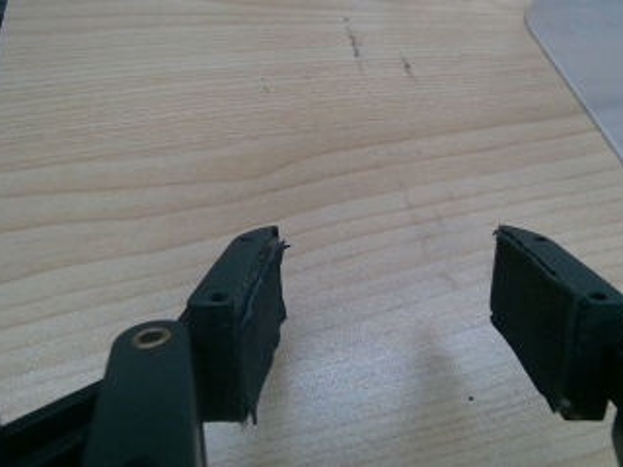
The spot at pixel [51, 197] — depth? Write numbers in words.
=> Fifteen centimetres
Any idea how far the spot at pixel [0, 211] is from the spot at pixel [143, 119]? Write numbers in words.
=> Six centimetres
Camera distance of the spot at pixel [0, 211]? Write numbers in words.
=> Fourteen centimetres
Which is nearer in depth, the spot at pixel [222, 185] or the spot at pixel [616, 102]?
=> The spot at pixel [222, 185]
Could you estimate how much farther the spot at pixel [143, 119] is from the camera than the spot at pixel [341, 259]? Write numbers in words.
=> Three centimetres
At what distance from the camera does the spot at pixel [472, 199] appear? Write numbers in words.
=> Fifteen centimetres
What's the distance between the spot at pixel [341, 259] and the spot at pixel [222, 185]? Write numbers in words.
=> Five centimetres
